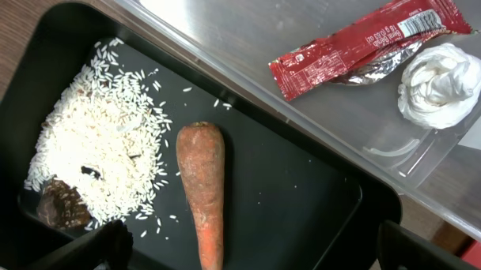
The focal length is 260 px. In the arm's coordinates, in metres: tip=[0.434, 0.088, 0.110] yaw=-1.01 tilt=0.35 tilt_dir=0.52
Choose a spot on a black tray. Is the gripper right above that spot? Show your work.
Black tray: at (301, 189)
Going straight down, the gripper lands at: (250, 170)
Offset right in the picture ≈ 0.042 m
Offset up in the picture ≈ -0.017 m
Picture right, in the arm's axes = (cos(yaw), sin(yaw)) = (cos(-1.01), sin(-1.01)) = (0.532, -0.847)
Picture up, in the arm's axes = (-sin(yaw), cos(yaw)) = (0.847, 0.532)
Move = offset right * picture right + offset up * picture up = 0.042 * (0.532, -0.847) + (-0.017) * (0.847, 0.532) = (0.008, -0.045) m
New position = tip + move = (0.434, 0.088) + (0.008, -0.045) = (0.442, 0.043) m
Length of the move = sqrt(0.008^2 + (-0.045)^2) = 0.046 m
Lined up (within 0.02 m)? 0.046 >= 0.02, so no
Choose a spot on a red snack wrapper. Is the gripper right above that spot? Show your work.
Red snack wrapper: at (356, 47)
Going straight down, the gripper lands at: (250, 170)
Offset right in the picture ≈ 0.073 m
Offset up in the picture ≈ 0.091 m
Picture right, in the arm's axes = (cos(yaw), sin(yaw)) = (cos(-1.01), sin(-1.01)) = (0.532, -0.847)
Picture up, in the arm's axes = (-sin(yaw), cos(yaw)) = (0.847, 0.532)
Move = offset right * picture right + offset up * picture up = 0.073 * (0.532, -0.847) + 0.091 * (0.847, 0.532) = (0.116, -0.013) m
New position = tip + move = (0.434, 0.088) + (0.116, -0.013) = (0.550, 0.075) m
Length of the move = sqrt(0.116^2 + (-0.013)^2) = 0.117 m
Lined up (within 0.02 m)? 0.117 >= 0.02, so no
